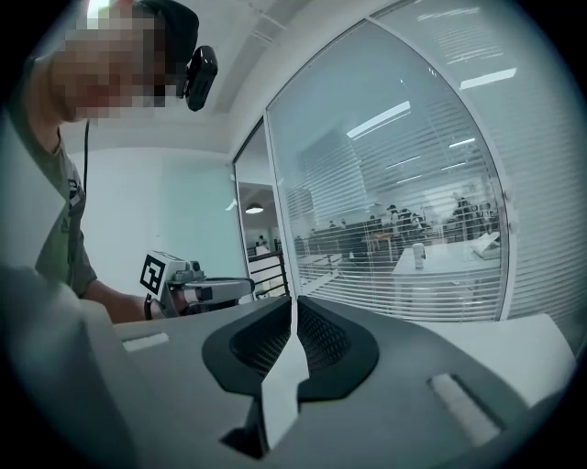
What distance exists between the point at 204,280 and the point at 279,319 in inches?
7.90

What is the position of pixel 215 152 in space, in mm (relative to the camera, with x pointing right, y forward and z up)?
(-1037, 1539, 1036)

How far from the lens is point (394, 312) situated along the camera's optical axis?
455 mm

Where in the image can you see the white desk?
[541, 334]

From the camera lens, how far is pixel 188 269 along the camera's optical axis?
0.212 meters

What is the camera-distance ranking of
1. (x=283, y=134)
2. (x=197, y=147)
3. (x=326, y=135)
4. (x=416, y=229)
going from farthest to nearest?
(x=197, y=147) > (x=283, y=134) > (x=326, y=135) > (x=416, y=229)

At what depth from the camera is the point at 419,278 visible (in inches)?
15.60

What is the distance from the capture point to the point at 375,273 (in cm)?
53.4

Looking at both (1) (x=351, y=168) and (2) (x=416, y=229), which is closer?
(2) (x=416, y=229)

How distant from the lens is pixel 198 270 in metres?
0.228

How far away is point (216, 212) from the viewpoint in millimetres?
1559

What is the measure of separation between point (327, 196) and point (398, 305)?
0.599 m

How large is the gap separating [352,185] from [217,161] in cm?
179.7

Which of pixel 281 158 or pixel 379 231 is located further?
pixel 281 158

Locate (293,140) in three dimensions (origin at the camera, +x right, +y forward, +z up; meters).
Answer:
(-0.005, 0.823, 0.600)

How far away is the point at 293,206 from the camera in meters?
0.881

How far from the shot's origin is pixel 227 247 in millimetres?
1595

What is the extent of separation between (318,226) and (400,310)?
22.01 inches
